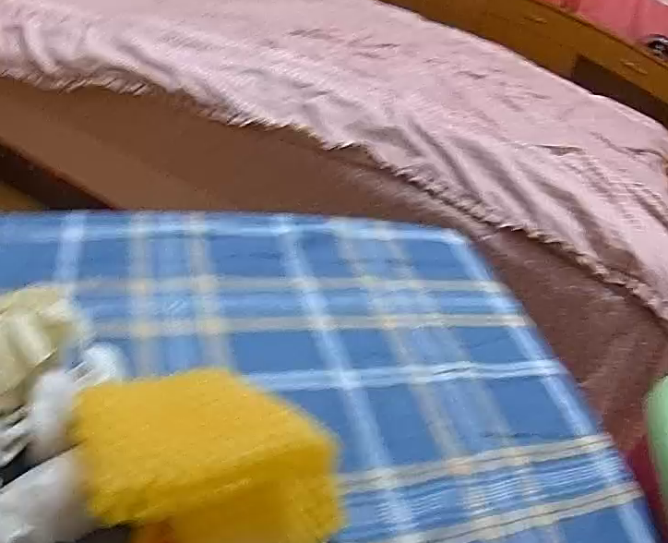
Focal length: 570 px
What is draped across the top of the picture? It is a wrinkled pink fabric cover with a ruffled edge.
is the camera less than 750 millimeters away from the blue plaid table at (358, 318)
Yes or no? Yes
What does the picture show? It shows a slightly blurry indoor view of a blue plaid surface with a yellow fuzzy object on it, in front of a pink-covered piece of furniture.
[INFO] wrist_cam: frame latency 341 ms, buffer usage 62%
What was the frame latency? The frame latency was 341 ms.
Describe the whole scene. A table covered in a blue plaid cloth with white and tan stripes stands in the foreground, with a fuzzy yellow object and some white and cream items at its lower left. Behind it is a bed or couch draped with a wrinkled pink cover, and wooden furniture shows at the top right. Part of something light green is visible at the right edge.
